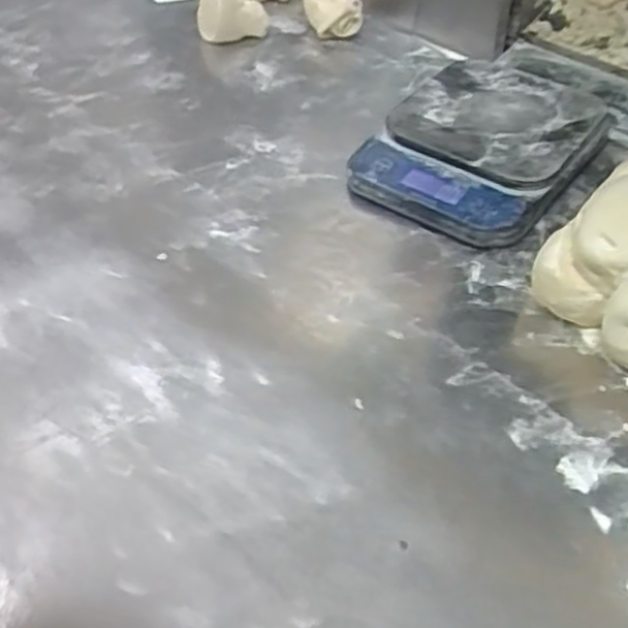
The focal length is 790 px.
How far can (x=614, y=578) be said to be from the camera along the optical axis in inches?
16.25

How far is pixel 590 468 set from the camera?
46.1 centimetres

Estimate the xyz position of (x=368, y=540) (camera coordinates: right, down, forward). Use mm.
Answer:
(30, 125, 430)

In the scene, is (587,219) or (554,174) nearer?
(587,219)

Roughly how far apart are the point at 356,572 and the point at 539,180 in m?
0.34

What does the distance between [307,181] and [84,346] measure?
0.24 metres

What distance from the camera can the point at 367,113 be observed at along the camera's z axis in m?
0.73

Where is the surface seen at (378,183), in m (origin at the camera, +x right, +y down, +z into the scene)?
(0.052, -0.104, 0.632)

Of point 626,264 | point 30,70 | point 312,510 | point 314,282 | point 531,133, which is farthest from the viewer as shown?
point 30,70

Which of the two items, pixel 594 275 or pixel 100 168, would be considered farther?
pixel 100 168

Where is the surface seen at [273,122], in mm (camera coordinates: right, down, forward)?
(-38, -177, 729)

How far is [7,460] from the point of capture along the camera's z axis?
1.562ft

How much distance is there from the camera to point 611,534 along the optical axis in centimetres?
43.2

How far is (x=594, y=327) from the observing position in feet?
1.75

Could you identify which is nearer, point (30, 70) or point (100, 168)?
point (100, 168)

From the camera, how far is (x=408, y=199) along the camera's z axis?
621 mm

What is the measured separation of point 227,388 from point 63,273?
0.580 ft

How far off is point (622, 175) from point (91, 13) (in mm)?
613

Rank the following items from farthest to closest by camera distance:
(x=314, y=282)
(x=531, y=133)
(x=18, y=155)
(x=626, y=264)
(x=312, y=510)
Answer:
1. (x=18, y=155)
2. (x=531, y=133)
3. (x=314, y=282)
4. (x=626, y=264)
5. (x=312, y=510)

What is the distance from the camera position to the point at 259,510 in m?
0.44

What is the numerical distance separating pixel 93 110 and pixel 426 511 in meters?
0.51

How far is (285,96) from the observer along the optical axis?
2.482 ft

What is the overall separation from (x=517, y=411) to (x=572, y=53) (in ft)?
1.41
